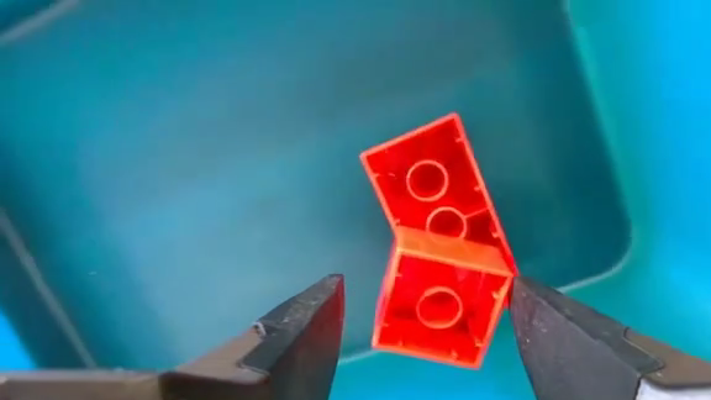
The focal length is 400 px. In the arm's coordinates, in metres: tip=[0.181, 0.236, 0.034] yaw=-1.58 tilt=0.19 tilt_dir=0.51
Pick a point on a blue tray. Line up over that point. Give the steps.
Blue tray: pixel (185, 161)
Where the gripper would land: (435, 284)
Gap right in the image ≈ -0.097 m
Gap up in the image ≈ 0.035 m
Image right, in the arm's axes = (cos(yaw), sin(yaw)) = (cos(-1.58), sin(-1.58)) = (-0.009, -1.000)
Image up, in the arm's axes = (-sin(yaw), cos(yaw)) = (1.000, -0.009)
Move = gap right × image right + gap up × image up = -0.097 × (-0.009, -1.000) + 0.035 × (1.000, -0.009) = (0.036, 0.097) m
Goal = tip + move = (0.181, 0.236) + (0.036, 0.097) = (0.217, 0.333) m
Distance to move = √(0.036² + 0.097²) = 0.103 m
Lined up before the move (within 0.02 m)? 0.103 ≥ 0.02, so no
